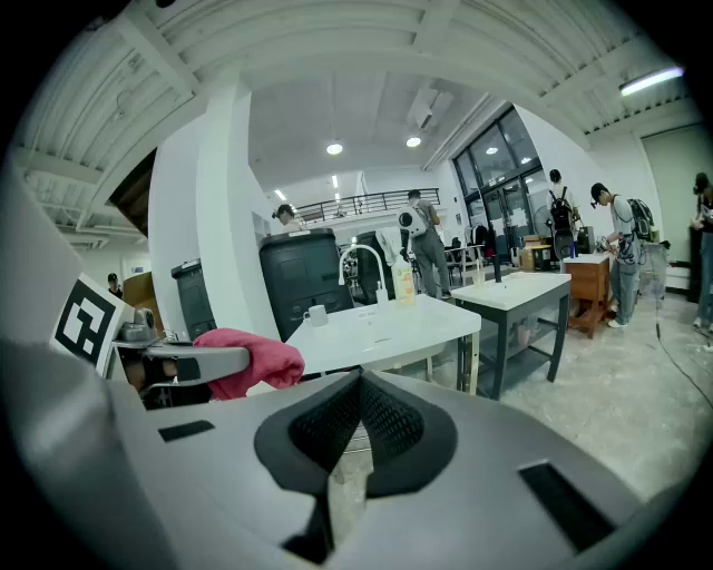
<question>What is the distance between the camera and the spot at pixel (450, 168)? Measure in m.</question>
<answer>5.263 m</answer>
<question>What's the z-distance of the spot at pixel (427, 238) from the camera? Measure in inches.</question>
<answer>86.3 in</answer>
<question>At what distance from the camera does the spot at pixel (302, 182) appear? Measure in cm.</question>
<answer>534.3 cm</answer>
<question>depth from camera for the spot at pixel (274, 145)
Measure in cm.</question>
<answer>390.1 cm</answer>
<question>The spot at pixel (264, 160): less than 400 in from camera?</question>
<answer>Yep</answer>
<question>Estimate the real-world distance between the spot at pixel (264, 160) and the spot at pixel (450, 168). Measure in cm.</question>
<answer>677.2 cm</answer>
